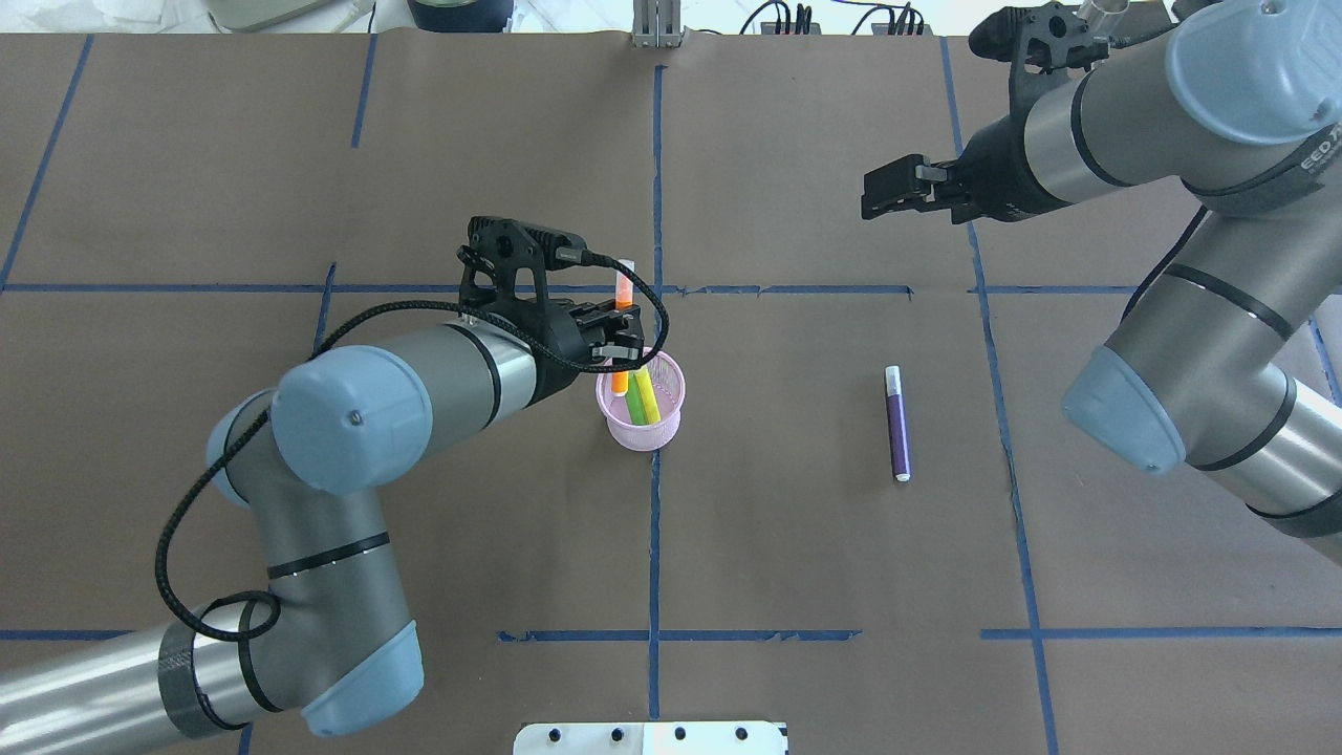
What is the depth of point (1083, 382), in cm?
45.5
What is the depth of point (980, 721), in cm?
73.2
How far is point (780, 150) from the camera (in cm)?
97.5
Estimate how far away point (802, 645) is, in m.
0.758
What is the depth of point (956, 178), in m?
0.535
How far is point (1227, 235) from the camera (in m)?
0.416
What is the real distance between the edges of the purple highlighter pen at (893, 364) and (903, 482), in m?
0.136
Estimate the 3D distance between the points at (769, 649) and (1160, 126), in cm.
57.5
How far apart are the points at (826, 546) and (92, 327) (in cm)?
88.7
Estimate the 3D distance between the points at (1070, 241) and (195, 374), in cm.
107.6
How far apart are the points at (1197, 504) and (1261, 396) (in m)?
0.486
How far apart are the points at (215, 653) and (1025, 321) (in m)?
0.867
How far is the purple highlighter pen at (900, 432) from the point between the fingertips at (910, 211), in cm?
27.7
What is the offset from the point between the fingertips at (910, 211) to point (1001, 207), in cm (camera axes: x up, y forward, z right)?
-2.8, -13.6, 2.0
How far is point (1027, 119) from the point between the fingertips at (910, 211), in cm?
18.3
